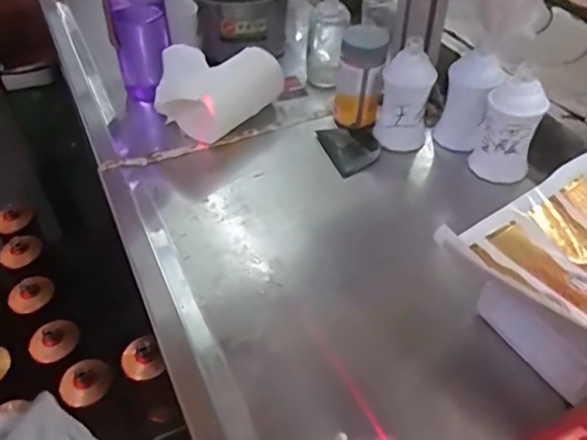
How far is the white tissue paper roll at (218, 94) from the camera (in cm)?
66.8
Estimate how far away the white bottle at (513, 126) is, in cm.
55.7
